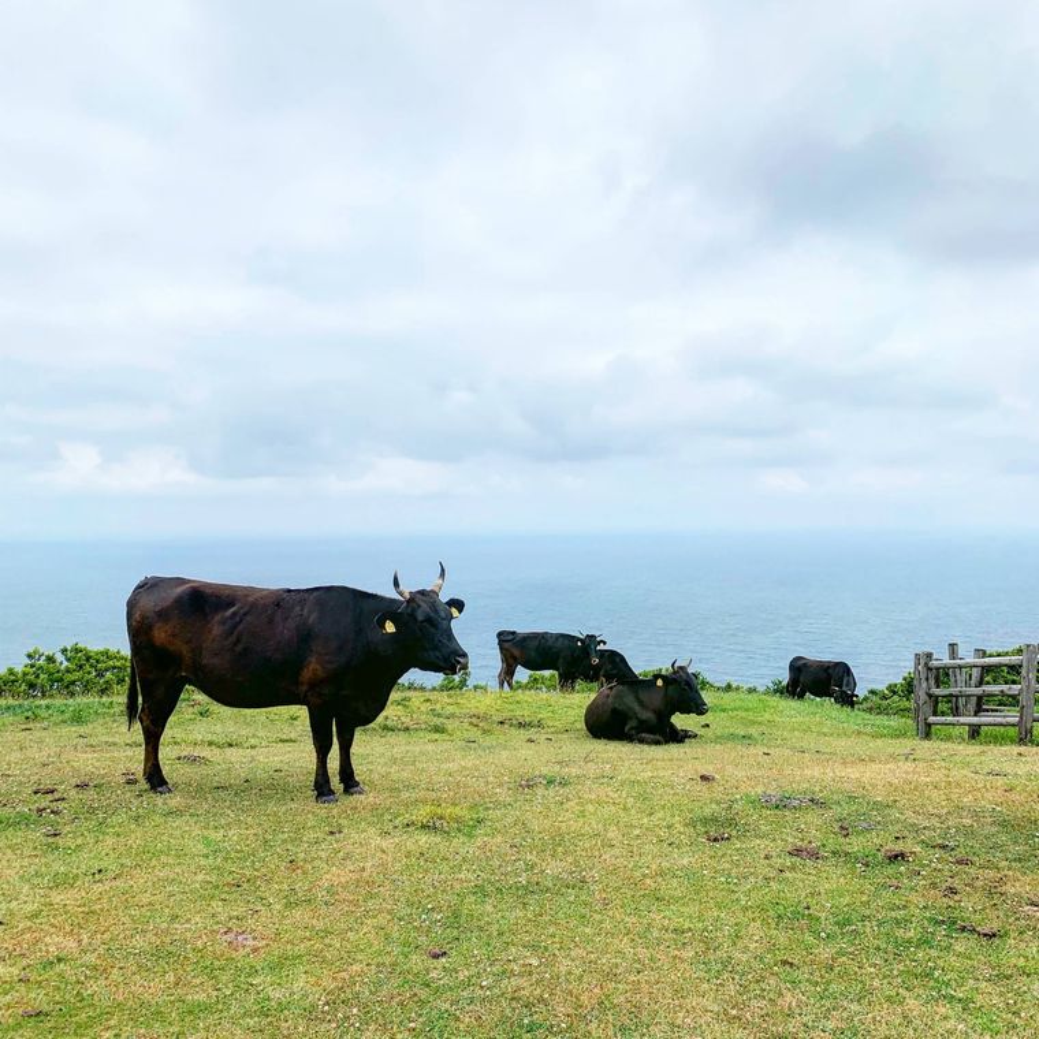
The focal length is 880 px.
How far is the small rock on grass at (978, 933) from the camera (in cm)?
612.1
